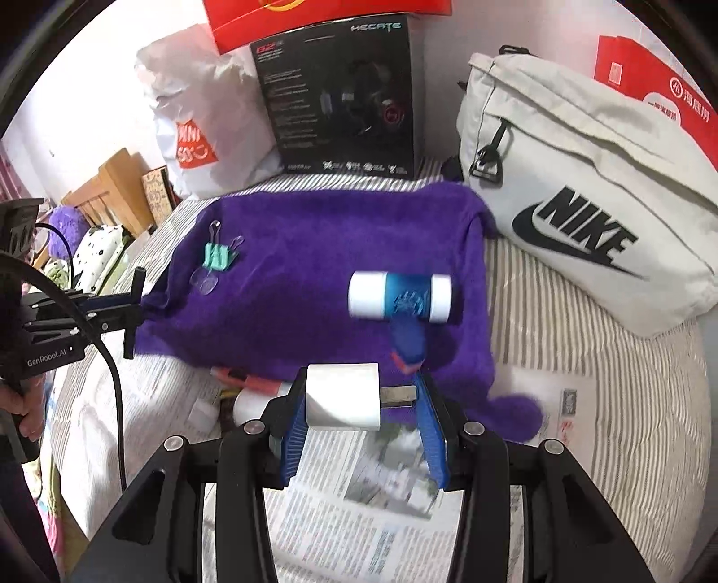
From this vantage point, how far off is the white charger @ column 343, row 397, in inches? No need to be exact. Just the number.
4
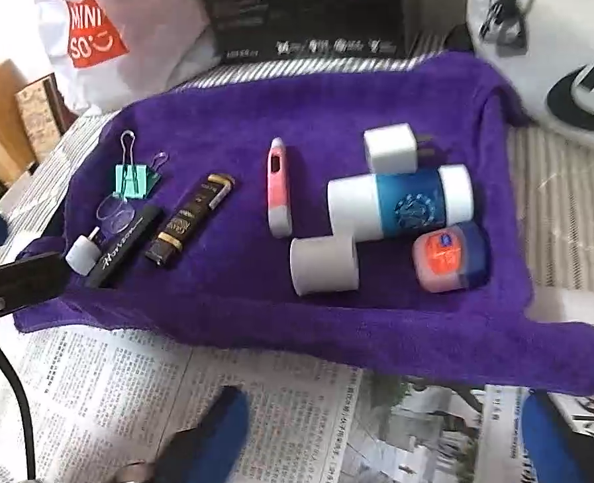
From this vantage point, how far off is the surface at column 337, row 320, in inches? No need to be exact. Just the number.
7
